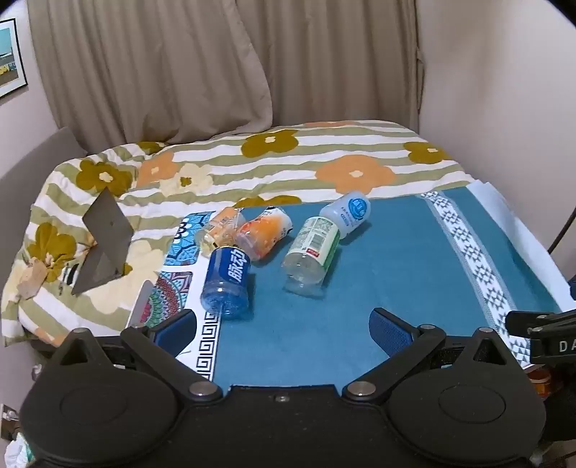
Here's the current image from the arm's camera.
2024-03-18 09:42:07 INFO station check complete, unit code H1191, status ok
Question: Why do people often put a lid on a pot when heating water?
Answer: A lid keeps the heat in, so the water boils sooner.

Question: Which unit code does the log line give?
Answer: The log line gives the unit code H1191.

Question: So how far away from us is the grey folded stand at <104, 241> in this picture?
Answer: 663 mm

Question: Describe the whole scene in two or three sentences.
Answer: A bed with a flowered, striped cover stands in front of closed grey-beige curtains, with a blue cloth with patterned bands spread over it. Several clear containers in blue, orange and green lie on the cloth, and a dark grey folded stand sits to the left. Black gripper parts with blue pads fill the bottom of the view.

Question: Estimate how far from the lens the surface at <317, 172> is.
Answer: 975 mm

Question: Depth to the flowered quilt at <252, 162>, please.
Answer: 1095 mm

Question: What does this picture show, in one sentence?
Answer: It shows a robot gripper's view of a few colourful containers laid out on a cloth-covered bed.

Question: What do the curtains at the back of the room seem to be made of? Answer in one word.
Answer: Fabric

